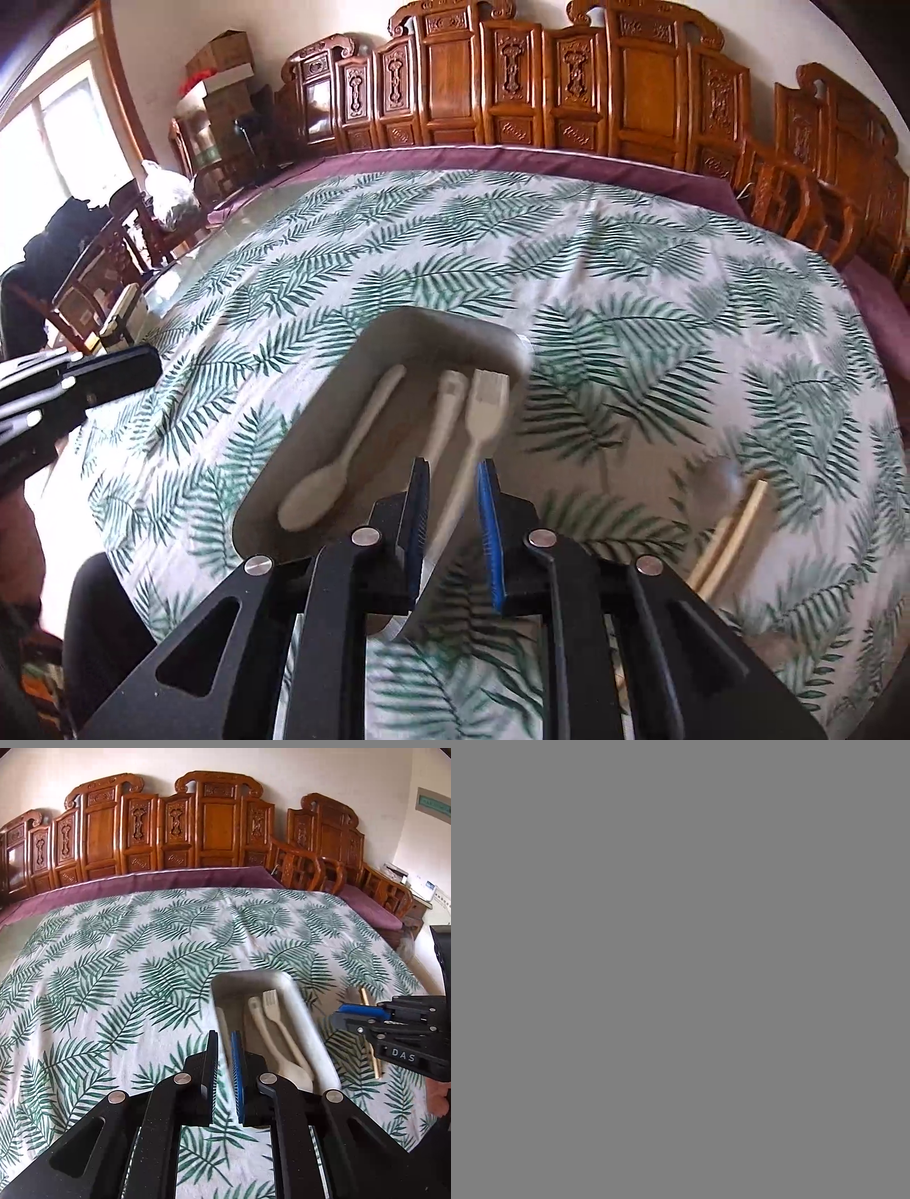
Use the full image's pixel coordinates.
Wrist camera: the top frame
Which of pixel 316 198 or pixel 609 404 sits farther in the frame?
pixel 316 198

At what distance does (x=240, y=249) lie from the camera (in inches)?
21.21

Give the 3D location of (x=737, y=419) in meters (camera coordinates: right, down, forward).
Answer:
(0.229, 0.028, 0.212)

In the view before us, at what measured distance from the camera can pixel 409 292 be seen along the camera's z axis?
353 millimetres

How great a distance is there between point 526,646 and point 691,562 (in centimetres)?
11.6

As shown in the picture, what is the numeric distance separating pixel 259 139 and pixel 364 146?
597 millimetres

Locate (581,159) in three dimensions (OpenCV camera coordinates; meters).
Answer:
(0.383, -0.668, 0.840)

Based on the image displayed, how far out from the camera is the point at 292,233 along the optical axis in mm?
523

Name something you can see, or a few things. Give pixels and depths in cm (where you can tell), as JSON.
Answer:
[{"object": "spatula", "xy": [445, 403], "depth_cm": 25.1}, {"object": "tray", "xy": [364, 366], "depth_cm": 25.6}, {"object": "bench", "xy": [654, 91]}, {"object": "spoon", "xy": [316, 495], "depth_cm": 21.7}, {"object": "fork", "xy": [484, 411], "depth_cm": 24.2}]

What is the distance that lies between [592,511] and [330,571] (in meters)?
0.181

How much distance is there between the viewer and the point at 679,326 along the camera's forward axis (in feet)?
0.911

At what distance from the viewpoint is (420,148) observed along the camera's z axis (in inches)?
42.99

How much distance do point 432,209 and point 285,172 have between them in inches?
53.65

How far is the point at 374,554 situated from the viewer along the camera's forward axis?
7.3cm

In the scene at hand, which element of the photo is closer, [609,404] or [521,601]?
[521,601]

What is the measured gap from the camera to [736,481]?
0.179 meters

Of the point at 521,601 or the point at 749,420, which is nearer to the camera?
the point at 521,601

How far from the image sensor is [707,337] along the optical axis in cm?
26.4
